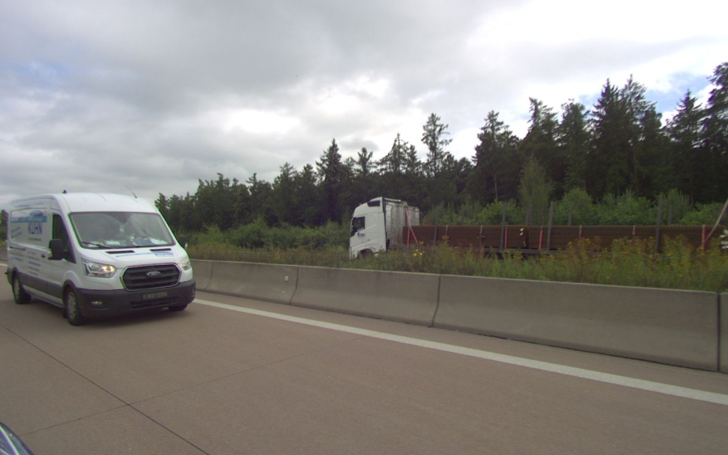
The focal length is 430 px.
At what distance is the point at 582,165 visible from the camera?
6691 cm

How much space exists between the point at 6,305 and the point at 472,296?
10.1 meters

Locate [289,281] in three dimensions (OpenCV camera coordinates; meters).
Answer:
(-1.63, 1.15, 9.43)

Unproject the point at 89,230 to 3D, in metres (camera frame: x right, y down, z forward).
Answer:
(-7.61, 0.09, 11.78)

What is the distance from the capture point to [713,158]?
64.6 meters

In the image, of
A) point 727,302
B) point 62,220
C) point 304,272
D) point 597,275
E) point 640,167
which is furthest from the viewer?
point 640,167

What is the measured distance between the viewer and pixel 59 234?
10.7 metres

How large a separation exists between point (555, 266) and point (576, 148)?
69080 millimetres

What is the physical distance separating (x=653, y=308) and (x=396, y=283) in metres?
3.74

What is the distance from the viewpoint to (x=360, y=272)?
8164mm

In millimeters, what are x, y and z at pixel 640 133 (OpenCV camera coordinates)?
(40767, -13408, 64592)

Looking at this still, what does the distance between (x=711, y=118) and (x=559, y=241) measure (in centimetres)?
6146

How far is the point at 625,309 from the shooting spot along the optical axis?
535cm

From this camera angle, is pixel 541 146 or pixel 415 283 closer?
pixel 415 283

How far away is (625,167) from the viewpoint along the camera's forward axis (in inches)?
2524

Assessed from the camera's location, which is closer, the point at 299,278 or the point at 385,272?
the point at 385,272

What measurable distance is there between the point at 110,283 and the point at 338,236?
190 feet

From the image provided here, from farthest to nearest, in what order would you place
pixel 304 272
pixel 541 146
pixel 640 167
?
pixel 541 146 > pixel 640 167 > pixel 304 272

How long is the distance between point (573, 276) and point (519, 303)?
3.52ft

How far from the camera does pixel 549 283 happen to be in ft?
19.6

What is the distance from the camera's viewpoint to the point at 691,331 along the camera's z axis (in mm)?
4934

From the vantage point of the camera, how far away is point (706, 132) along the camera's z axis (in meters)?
59.1

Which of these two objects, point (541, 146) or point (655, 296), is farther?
point (541, 146)
